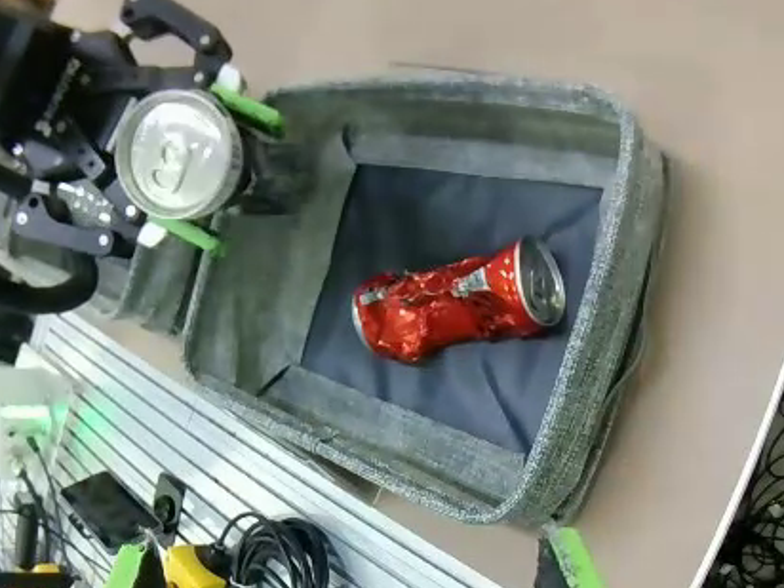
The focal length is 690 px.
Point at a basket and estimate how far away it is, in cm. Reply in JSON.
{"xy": [617, 318], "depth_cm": 31.8}
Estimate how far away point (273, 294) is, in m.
0.526
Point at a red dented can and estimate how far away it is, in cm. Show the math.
Position in the image: (453, 303)
Opposite edges: (448, 264), (468, 341)
Size in pixels = √((468 − 448)² + (341 − 264)²) = 80 px
Actual size ≈ 4.8 cm
Depth = focal length × actual size ÷ size in pixels = 690 × 4.8 ÷ 80 = 41.4 cm
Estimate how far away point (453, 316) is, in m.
0.401
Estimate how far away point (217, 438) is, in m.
0.808
